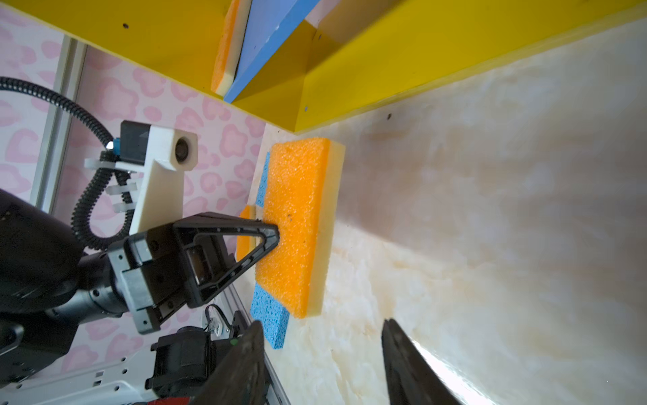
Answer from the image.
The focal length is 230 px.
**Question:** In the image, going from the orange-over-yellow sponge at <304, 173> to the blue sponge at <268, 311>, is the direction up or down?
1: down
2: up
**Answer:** 1

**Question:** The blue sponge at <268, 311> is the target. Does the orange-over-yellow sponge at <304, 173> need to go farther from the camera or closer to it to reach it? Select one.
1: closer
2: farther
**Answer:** 2

